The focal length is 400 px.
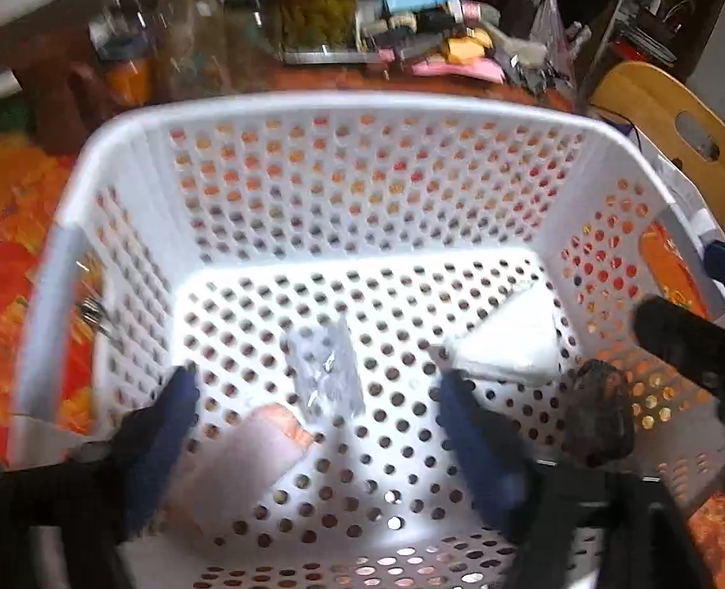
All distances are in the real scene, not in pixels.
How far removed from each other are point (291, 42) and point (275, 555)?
1.596 ft

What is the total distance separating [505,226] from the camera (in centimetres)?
26.5

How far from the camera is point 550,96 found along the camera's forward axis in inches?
18.48

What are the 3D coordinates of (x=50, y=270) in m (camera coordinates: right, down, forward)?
(-0.103, -0.006, 0.102)

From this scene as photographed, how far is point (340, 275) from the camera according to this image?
0.252m

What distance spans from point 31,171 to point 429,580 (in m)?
0.445

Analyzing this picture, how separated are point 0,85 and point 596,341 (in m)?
0.608

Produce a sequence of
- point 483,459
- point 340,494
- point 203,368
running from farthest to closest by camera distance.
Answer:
1. point 203,368
2. point 340,494
3. point 483,459

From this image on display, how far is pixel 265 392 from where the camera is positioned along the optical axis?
0.206 metres

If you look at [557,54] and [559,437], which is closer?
[559,437]

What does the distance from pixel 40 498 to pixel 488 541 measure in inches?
7.25

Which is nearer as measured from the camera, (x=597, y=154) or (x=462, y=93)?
(x=597, y=154)

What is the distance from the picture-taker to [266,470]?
17.4 cm

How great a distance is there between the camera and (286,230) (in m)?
0.229

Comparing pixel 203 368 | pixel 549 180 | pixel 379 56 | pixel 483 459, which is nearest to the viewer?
pixel 483 459

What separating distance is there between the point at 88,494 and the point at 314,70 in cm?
45.6

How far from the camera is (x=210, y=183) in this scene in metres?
0.187

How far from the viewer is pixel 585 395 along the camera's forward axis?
0.209 meters

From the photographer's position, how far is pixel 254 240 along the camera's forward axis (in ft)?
0.752

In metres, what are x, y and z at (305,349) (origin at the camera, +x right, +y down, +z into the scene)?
(-0.032, 0.031, 0.222)

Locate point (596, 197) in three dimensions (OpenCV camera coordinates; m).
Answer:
(0.161, -0.061, 0.229)

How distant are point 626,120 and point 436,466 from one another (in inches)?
26.08

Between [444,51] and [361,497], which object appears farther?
[444,51]
